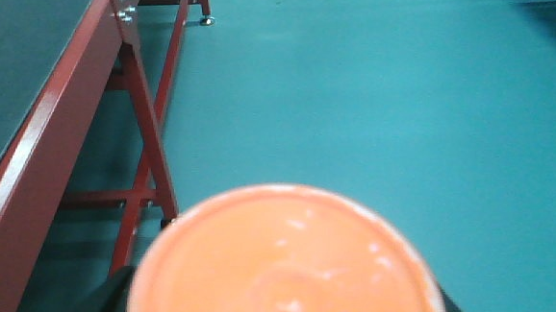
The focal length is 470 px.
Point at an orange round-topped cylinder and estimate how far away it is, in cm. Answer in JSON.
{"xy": [281, 299], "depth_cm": 9.0}
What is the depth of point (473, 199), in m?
1.490
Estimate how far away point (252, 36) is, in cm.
243.0
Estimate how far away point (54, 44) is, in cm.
78.2
